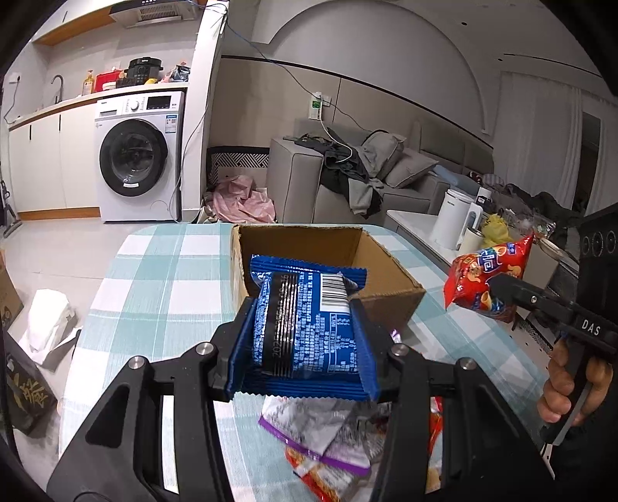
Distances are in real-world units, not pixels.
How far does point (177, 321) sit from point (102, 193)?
151.2 centimetres

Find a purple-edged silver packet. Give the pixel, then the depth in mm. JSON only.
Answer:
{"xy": [320, 432], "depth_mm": 119}

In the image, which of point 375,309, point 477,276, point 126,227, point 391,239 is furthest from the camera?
point 126,227

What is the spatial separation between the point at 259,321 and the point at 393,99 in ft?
7.997

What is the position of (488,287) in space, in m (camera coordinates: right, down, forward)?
(0.125, 0.030, 0.122)

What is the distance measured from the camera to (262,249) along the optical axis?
0.335 m

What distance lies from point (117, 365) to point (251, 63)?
2022mm

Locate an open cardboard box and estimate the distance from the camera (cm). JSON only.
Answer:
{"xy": [390, 285], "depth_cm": 30.5}

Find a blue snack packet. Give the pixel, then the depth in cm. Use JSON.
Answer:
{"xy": [309, 309], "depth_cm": 11.7}

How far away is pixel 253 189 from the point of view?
6.397ft

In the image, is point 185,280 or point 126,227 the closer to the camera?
point 185,280

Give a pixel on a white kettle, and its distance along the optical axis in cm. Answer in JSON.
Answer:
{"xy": [456, 220], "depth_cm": 80.4}

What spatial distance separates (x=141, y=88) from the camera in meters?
0.949

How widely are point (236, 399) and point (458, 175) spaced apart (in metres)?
2.531

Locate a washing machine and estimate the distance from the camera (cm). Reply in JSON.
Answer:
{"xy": [139, 158], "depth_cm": 117.3}

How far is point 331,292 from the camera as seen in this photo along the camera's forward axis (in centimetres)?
12.4

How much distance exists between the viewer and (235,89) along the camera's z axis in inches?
61.03

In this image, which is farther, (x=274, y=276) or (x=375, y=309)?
(x=375, y=309)

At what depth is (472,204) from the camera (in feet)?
2.472

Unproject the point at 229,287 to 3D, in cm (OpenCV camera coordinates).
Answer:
(-11.3, 7.0, 35.3)

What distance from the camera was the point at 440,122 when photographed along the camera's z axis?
2094 millimetres

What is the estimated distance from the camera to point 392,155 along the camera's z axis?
1587 millimetres

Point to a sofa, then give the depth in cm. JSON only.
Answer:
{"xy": [309, 185], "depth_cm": 134.7}
